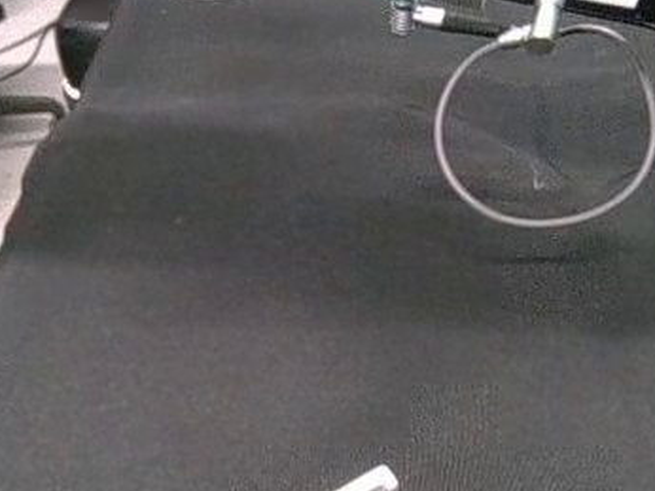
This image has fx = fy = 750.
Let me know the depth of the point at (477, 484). Its depth is about 9.5 in.
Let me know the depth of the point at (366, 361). Its depth is about 10.9 in.
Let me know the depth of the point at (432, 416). Its depth is about 10.2 in.
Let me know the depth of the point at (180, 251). Its depth is about 12.7 in.
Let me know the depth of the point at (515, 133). Its depth is about 14.9 in.
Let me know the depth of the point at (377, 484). Its depth is about 7.7 in.
